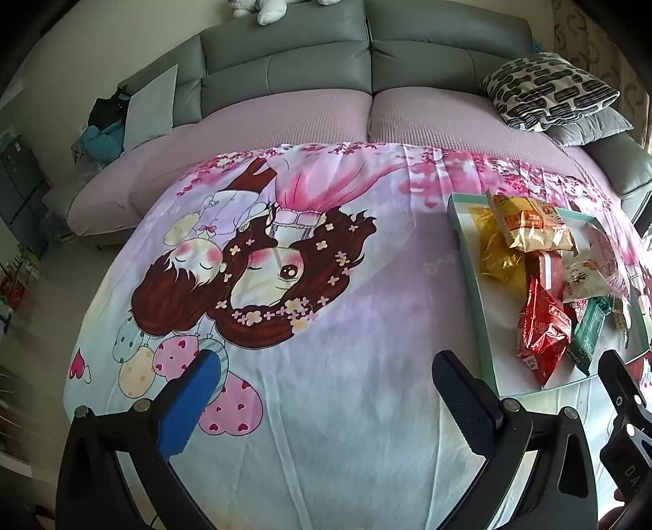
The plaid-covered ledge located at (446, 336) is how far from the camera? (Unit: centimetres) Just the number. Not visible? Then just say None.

None

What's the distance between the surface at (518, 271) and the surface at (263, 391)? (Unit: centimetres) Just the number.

27.9

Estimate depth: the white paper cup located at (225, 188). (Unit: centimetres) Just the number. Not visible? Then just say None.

None

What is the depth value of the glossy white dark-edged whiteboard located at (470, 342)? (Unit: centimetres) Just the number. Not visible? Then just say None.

None

